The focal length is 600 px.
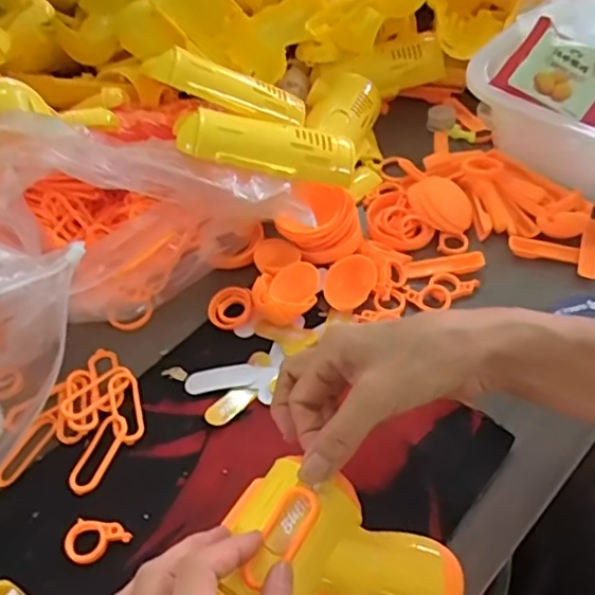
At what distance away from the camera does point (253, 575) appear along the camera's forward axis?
0.29 m

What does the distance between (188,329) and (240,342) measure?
0.181 feet

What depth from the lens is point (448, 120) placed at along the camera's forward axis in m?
0.57

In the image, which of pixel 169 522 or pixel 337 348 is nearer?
pixel 337 348

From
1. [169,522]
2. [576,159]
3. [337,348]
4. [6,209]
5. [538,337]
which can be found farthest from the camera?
[576,159]

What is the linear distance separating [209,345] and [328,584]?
0.20 metres

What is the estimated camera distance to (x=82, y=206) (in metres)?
0.50

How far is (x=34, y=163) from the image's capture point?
0.40 metres

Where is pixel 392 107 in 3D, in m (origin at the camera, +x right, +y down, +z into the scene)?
(0.098, -0.196, 0.615)

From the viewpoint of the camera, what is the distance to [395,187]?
0.53 m

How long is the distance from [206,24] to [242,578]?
0.49 m

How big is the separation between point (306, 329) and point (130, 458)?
0.15 m

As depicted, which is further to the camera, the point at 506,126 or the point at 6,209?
the point at 506,126

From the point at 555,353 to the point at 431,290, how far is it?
0.569 feet

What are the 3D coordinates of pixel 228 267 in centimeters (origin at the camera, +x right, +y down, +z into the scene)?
(-5.7, -2.5, 49.1)

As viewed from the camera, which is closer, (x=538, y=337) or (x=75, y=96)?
(x=538, y=337)

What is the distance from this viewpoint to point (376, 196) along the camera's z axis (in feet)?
1.74

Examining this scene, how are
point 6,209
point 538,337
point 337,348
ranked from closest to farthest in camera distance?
point 538,337, point 337,348, point 6,209

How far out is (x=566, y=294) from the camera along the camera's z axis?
45.6cm

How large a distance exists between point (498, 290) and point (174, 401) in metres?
0.26

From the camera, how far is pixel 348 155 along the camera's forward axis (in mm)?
445

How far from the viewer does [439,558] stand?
12.55 inches

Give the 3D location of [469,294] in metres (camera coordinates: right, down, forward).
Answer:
(0.132, -0.002, 0.458)
